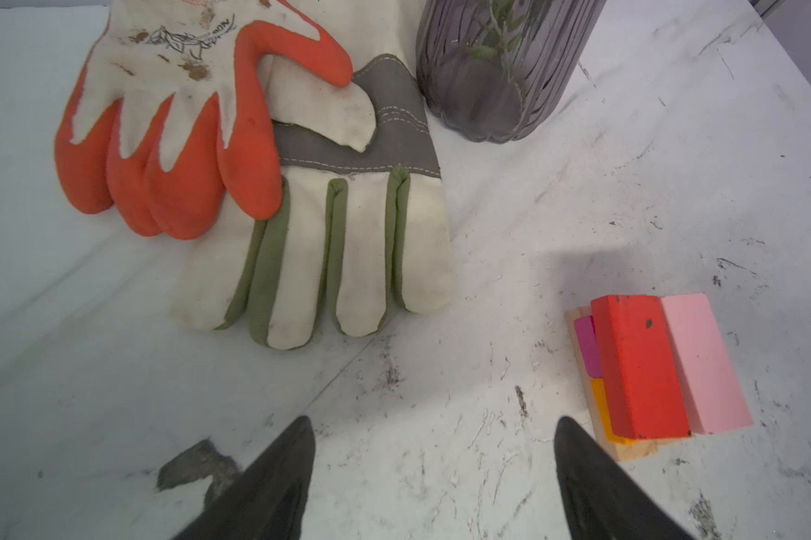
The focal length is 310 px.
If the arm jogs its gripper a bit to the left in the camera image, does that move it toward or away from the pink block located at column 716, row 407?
Away from
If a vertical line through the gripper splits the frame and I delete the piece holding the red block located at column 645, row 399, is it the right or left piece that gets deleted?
Right
